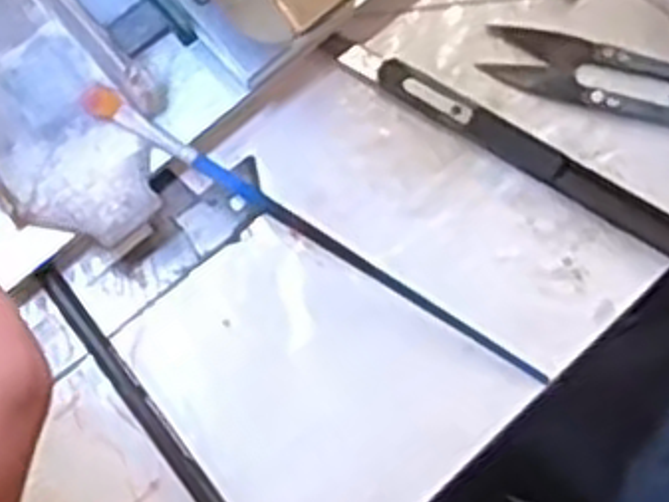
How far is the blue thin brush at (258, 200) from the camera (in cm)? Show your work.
Opposite edges: (93, 85), (544, 383)
True span across the line of sight ~ 16.6 cm
Apparent span = sqrt((544 - 93)**2 + (383 - 85)**2) = 541 px
Focal length ~ 1210 px
Depth = focal length * true span / apparent span = 1210 * 16.6 / 541 = 37.1 cm
